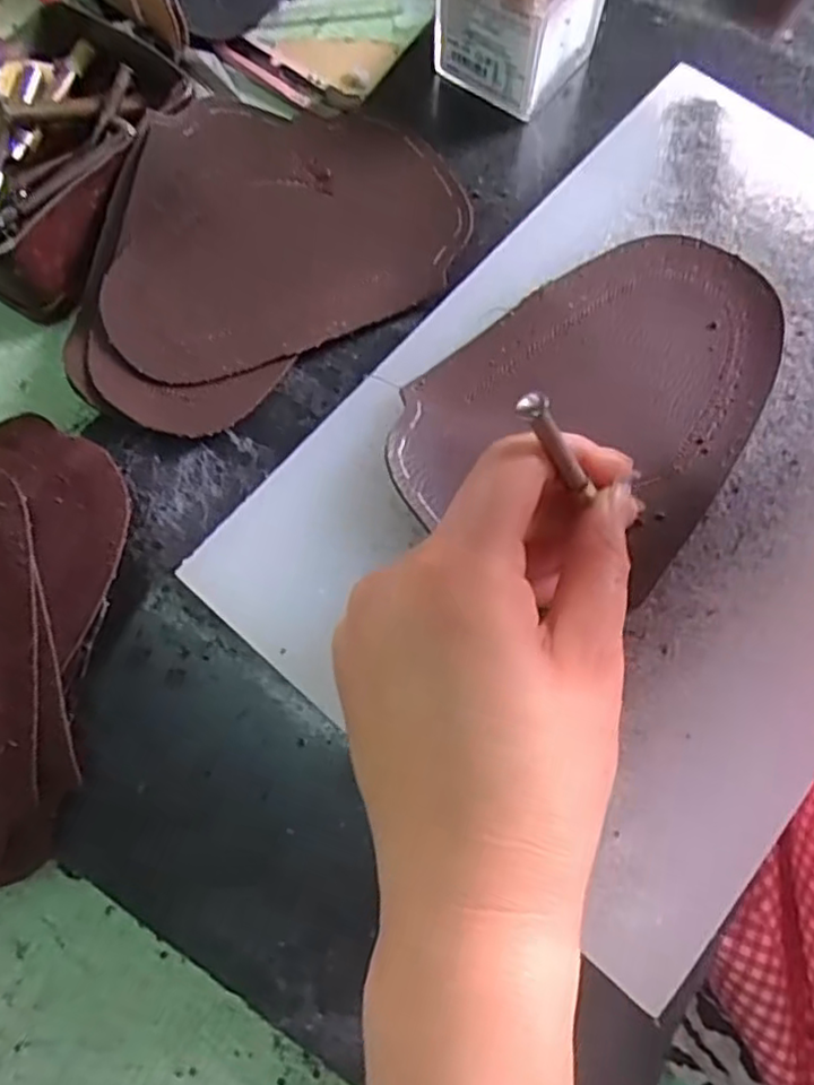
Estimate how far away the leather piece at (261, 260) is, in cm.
30.4
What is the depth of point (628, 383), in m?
0.251
